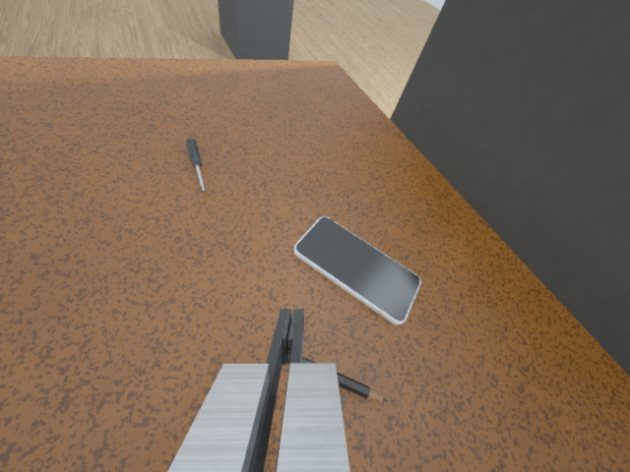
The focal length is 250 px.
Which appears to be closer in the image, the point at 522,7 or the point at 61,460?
the point at 61,460

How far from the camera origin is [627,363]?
0.486m

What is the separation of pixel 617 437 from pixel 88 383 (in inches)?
18.54

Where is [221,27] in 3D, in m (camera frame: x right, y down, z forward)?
(-0.778, -1.749, 2.119)

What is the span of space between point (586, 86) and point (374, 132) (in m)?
0.372

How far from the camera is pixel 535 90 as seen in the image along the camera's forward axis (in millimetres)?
504

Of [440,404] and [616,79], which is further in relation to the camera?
[616,79]

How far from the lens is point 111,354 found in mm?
202

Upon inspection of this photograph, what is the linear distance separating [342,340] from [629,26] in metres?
0.636

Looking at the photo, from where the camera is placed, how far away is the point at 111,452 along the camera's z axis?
17.2 cm

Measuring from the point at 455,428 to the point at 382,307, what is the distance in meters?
0.115

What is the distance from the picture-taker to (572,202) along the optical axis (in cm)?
49.7

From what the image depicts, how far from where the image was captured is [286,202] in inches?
12.88

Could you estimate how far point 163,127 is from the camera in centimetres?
36.0

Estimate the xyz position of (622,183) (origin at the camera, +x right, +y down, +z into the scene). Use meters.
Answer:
(0.526, -0.090, 0.433)

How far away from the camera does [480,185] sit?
0.645 meters

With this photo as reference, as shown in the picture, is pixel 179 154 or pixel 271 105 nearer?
pixel 179 154

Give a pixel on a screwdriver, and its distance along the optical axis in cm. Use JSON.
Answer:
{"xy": [195, 159], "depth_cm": 32.0}

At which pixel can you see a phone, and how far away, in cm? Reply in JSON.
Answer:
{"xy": [359, 268], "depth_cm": 28.3}
